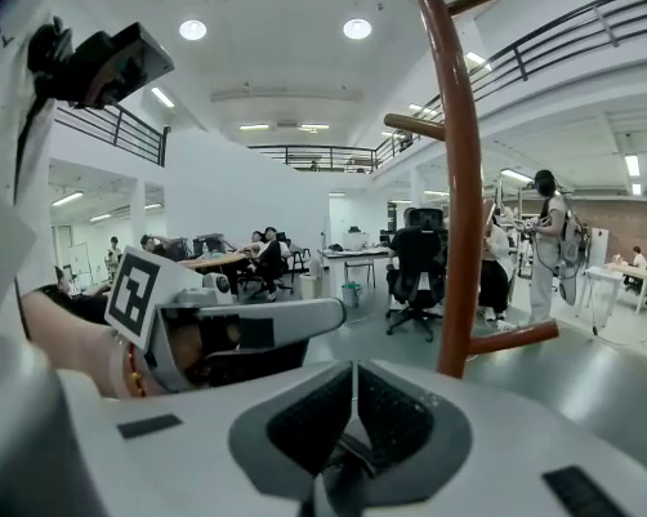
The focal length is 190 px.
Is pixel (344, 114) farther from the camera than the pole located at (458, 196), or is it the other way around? pixel (344, 114)
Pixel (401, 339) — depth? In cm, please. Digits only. 167
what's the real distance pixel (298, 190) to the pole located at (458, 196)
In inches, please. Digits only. 187
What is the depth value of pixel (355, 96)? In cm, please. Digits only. 583
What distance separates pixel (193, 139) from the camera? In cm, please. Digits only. 401
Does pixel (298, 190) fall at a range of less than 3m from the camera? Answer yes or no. no
